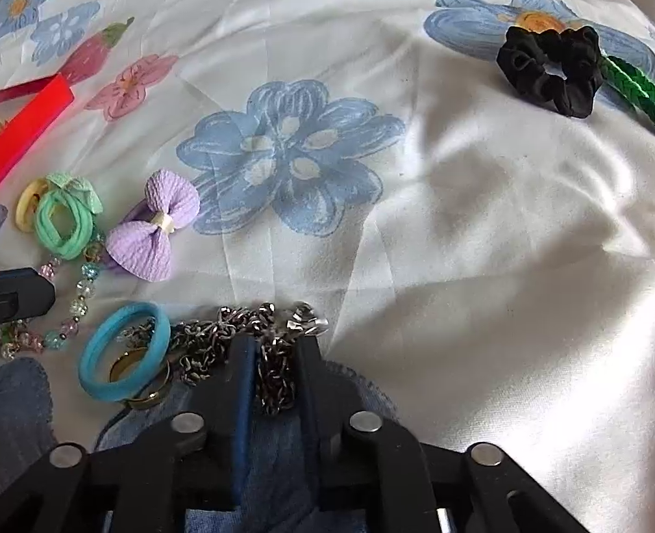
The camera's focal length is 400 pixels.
<question>Between the spot at (436, 246) and the black scrunchie @ (555, 64), how much farther out is the latter?</question>
<answer>The gap is 33 millimetres.</answer>
<question>What distance is the spot at (276, 425) from the camera at?</question>
<answer>It's roughly 107 millimetres from the lens.</answer>
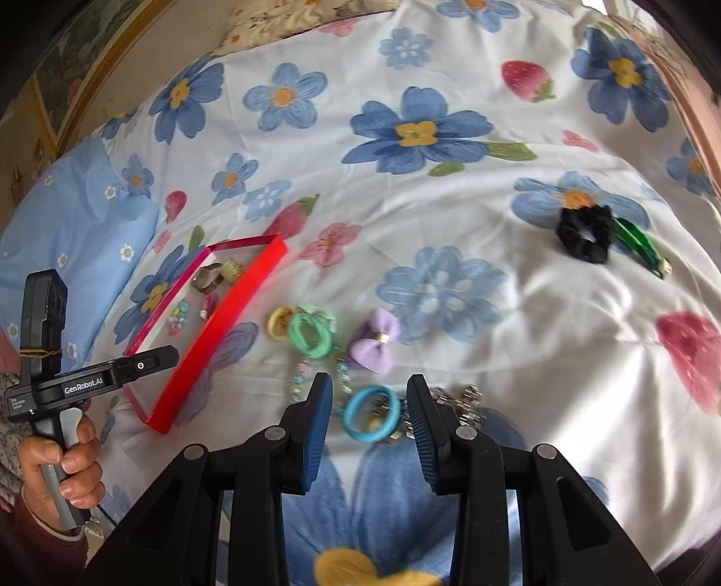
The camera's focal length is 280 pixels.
<question>What distance is the spot at (521, 309) from the camera at?</question>
<answer>It's roughly 184 millimetres from the lens.</answer>
